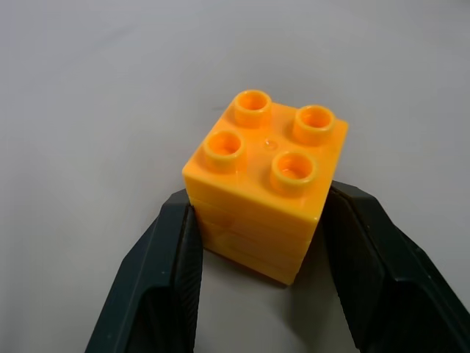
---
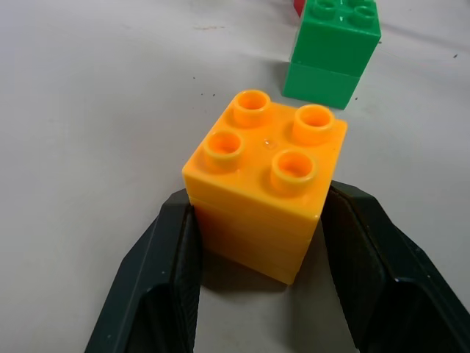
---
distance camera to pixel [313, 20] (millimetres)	111
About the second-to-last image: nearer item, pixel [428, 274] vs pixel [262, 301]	pixel [428, 274]
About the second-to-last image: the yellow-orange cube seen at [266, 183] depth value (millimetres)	71
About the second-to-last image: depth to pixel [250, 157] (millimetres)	77
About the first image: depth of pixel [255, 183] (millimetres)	71
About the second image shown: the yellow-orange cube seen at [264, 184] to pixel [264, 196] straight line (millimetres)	3
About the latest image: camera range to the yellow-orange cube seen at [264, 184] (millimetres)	69
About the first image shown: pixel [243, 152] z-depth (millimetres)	72
